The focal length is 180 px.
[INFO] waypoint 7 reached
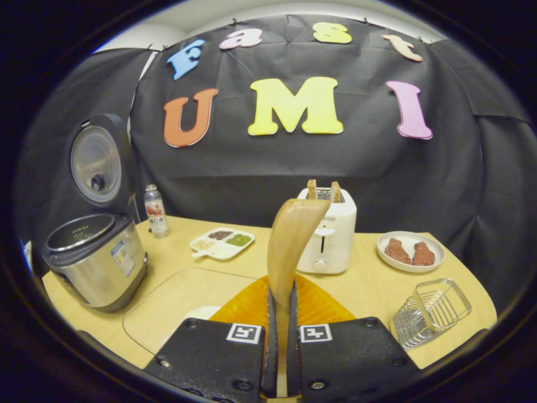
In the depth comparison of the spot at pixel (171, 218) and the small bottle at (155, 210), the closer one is the small bottle at (155, 210).
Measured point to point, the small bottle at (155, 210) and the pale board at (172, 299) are 13.8 in apart.
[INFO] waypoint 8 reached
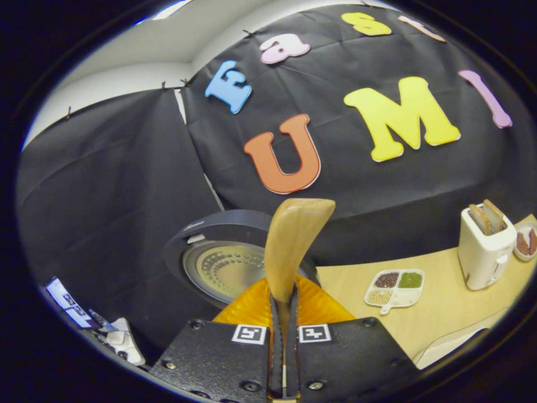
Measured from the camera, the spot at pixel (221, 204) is 34.6 in away.
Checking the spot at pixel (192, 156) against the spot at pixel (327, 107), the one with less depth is the spot at pixel (327, 107).
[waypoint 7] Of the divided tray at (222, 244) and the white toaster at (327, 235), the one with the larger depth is the divided tray.
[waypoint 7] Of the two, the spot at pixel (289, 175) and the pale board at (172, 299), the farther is the spot at pixel (289, 175).
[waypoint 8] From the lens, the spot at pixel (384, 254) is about 21.6 in away.
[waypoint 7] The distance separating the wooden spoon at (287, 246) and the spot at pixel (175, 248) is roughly 18.9 in.
